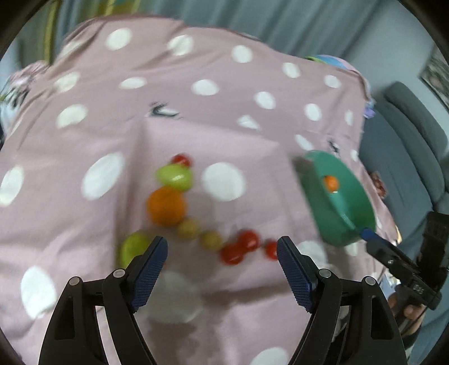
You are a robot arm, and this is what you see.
[request] Let me know the depth of the dark red tomato @ (x=248, y=240).
[reply] 20.6 centimeters.
[request] depth of the green bowl @ (x=334, y=222)
[reply] 22.8 centimeters.
[request] In the real world, how wide is the dark red tomato @ (x=248, y=240)?
[reply] 2.7 centimeters.
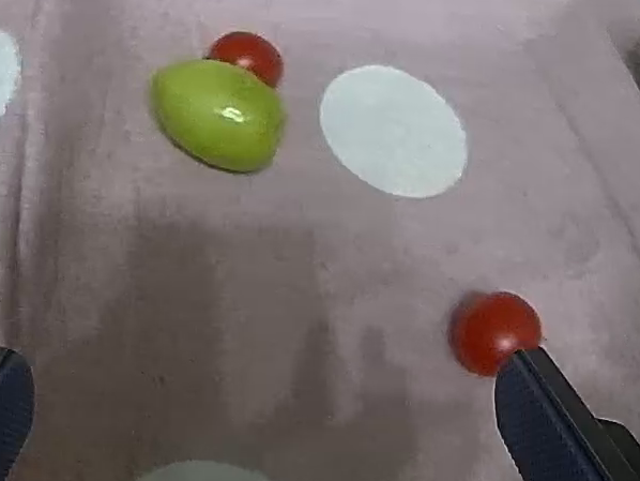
[request] Let me know the depth of the red tomato @ (x=496, y=322).
[reply] 20.7 centimeters.
[request] depth of the green fruit
[reply] 22.7 centimeters.
[request] In the real world, how wide is the green fruit?
[reply] 5.0 centimeters.
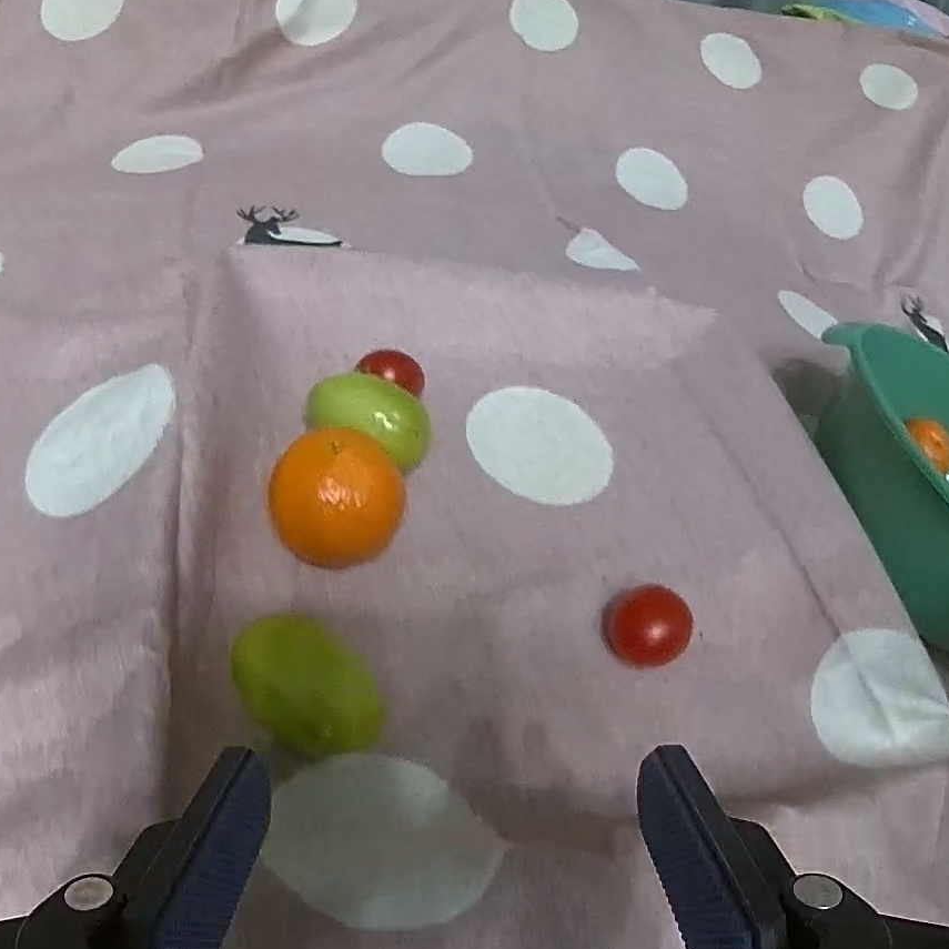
[request] Let me know the depth of the green fruit @ (x=309, y=688).
[reply] 17.6 centimeters.
[request] depth of the red tomato @ (x=647, y=623)
[reply] 22.6 centimeters.
[request] In the real world, how wide is the red tomato @ (x=647, y=623)?
[reply] 3.1 centimeters.
